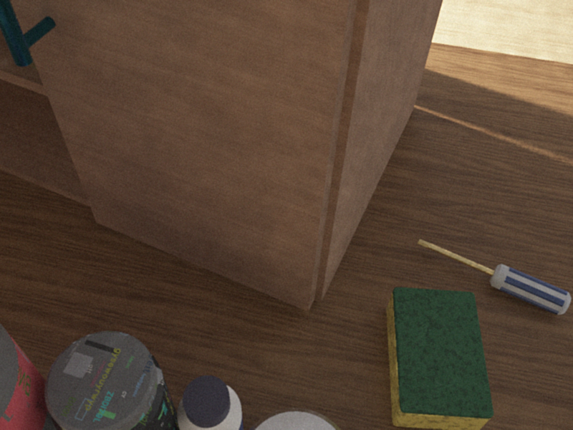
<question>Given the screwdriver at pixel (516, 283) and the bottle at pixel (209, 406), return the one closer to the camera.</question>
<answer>bottle</answer>
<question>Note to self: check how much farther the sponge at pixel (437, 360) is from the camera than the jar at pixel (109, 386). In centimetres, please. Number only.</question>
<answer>12.0</answer>
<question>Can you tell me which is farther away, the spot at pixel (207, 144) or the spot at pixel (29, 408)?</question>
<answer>spot at pixel (207, 144)</answer>
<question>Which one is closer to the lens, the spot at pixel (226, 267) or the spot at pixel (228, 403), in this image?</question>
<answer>spot at pixel (228, 403)</answer>
